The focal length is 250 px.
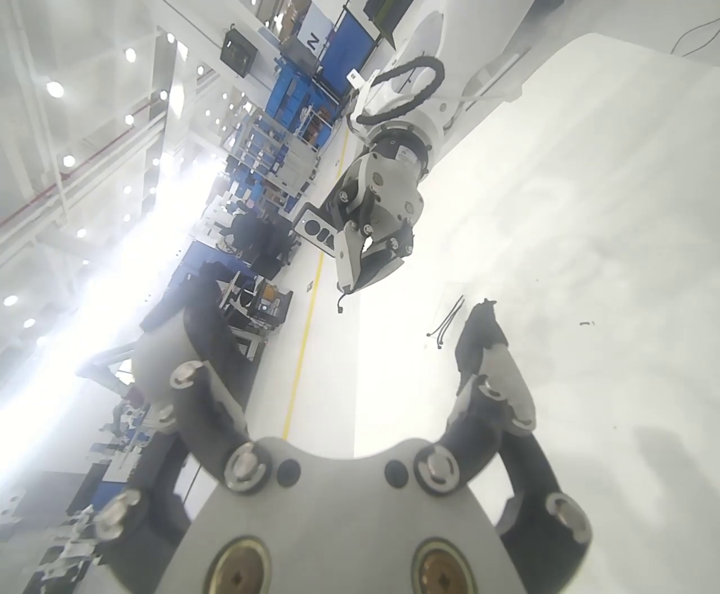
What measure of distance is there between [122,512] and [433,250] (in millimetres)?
534

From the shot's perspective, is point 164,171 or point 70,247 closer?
point 70,247

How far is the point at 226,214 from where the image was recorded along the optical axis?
15.025ft

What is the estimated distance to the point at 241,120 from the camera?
18.180 feet

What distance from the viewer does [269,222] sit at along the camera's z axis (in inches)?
174.05

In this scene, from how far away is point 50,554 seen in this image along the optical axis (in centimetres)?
405.2

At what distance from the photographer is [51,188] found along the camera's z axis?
4.698m

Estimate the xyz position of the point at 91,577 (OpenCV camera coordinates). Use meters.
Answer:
(-4.090, 4.538, 4.028)

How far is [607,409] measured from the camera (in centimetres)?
23.0

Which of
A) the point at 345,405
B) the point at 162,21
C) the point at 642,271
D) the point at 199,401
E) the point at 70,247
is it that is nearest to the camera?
the point at 199,401

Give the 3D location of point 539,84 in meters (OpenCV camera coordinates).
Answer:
(0.361, -0.394, 0.471)

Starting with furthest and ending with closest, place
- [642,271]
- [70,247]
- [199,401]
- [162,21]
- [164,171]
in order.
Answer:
1. [164,171]
2. [70,247]
3. [162,21]
4. [642,271]
5. [199,401]

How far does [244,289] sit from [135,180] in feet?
16.383

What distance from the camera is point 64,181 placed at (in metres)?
4.852

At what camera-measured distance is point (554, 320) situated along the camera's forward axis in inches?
11.55

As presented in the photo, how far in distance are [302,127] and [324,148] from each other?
2.628 ft

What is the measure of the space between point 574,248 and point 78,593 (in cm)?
746.8

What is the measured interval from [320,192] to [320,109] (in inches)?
103.12

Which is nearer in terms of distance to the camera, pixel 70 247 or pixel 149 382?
pixel 149 382

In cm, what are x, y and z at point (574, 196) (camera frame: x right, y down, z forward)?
(30.4, -13.1, 33.5)

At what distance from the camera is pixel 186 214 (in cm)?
585.8

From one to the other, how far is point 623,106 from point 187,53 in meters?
7.752
